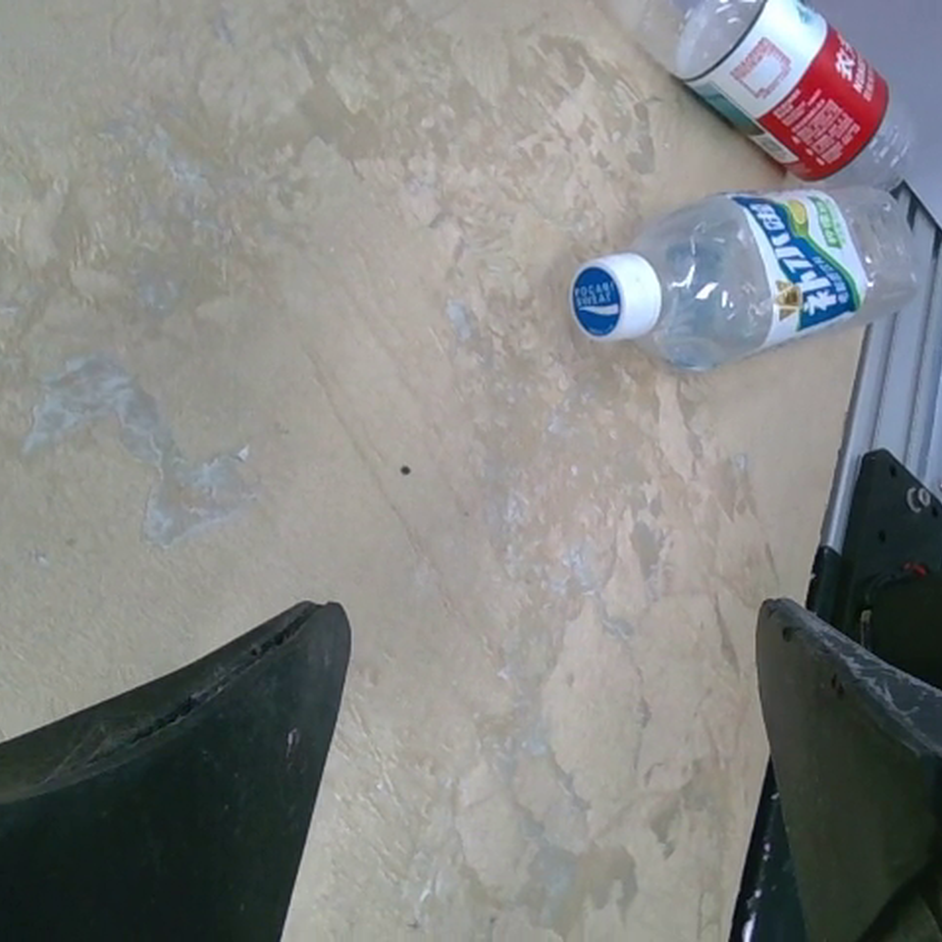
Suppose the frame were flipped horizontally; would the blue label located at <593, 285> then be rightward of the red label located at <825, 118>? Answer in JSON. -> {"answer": "yes"}
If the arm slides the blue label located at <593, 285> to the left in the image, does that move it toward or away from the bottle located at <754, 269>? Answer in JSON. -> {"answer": "away from"}
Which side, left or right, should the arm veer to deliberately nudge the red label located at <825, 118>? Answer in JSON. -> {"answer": "right"}
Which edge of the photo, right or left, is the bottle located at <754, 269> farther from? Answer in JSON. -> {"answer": "left"}
